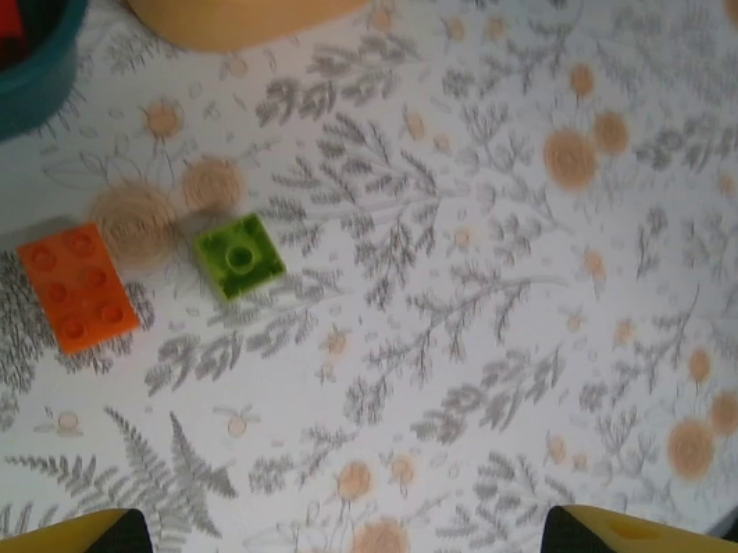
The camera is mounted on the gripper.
If the photo were cut along a vertical line running between the flat orange brick near (78, 288) and the small green brick near (239, 259), which piece would hold the flat orange brick near (78, 288), the left or right one? Answer: left
To remove the small green brick near (239, 259) from the shot by discarding one half, left or right, which half goes? Answer: left
